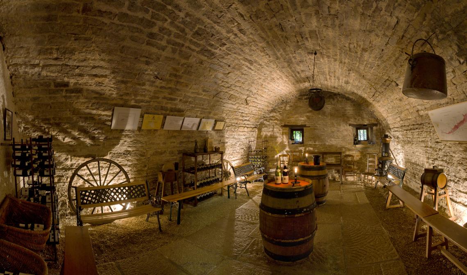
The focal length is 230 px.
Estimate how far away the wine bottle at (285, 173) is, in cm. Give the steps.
Edges: (285, 164), (285, 183)
Physical span ≈ 25.8 cm
Apparent span = 183 − 164 = 19 px
Depth = focal length × physical span / apparent span = 230 × 25.8 / 19 = 312.3 cm
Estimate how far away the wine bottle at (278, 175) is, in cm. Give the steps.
Edges: (278, 165), (278, 184)
Physical span ≈ 25.1 cm
Apparent span = 184 − 165 = 19 px
Depth = focal length × physical span / apparent span = 230 × 25.1 / 19 = 303.8 cm
